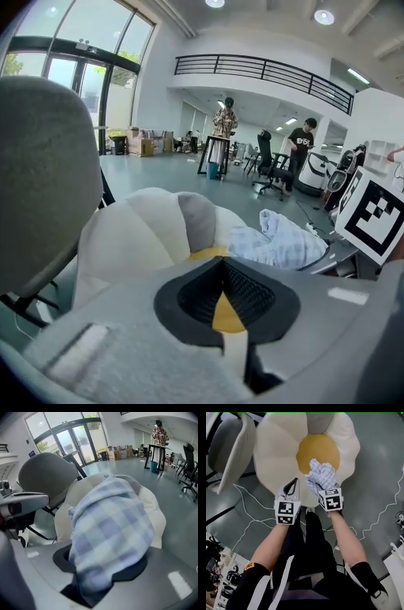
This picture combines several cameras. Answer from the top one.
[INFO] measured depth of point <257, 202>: 1.46 metres
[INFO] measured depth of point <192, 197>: 0.63 metres
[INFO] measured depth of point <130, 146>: 2.77 metres
